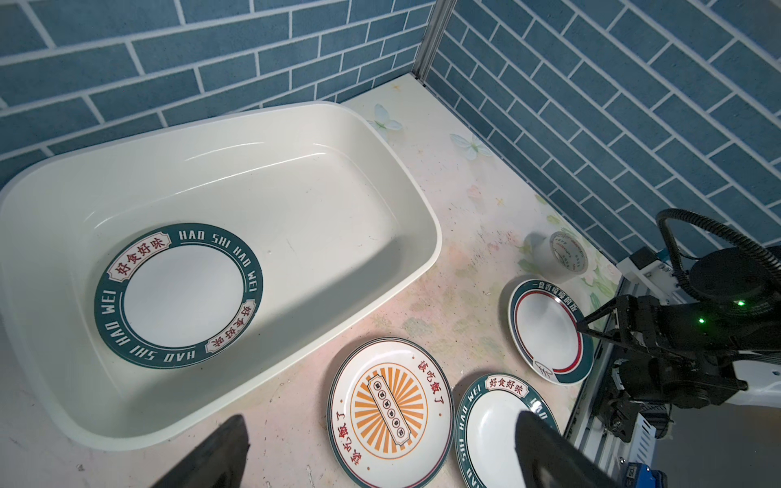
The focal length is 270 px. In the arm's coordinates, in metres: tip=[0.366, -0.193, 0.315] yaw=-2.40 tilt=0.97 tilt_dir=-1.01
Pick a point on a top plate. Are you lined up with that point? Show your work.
Top plate: pixel (180, 287)
Spot straight below the gripper: (314, 421)
Error right in the image ≈ -0.189 m
Error up in the image ≈ 0.146 m
Image right, in the arm's axes = (cos(yaw), sin(yaw)) = (cos(-2.40), sin(-2.40)) = (-0.737, -0.675)
Image up, in the arm's axes = (-sin(yaw), cos(yaw)) = (0.675, -0.737)
Move = error right × image right + error up × image up = -0.189 × (-0.737, -0.675) + 0.146 × (0.675, -0.737) = (0.238, 0.020) m
Target = tip + move = (0.366, -0.193) + (0.238, 0.020) = (0.604, -0.173) m
Length of the move = √(0.238² + 0.020²) = 0.239 m
Lined up (within 0.02 m)? 0.239 ≥ 0.02, so no
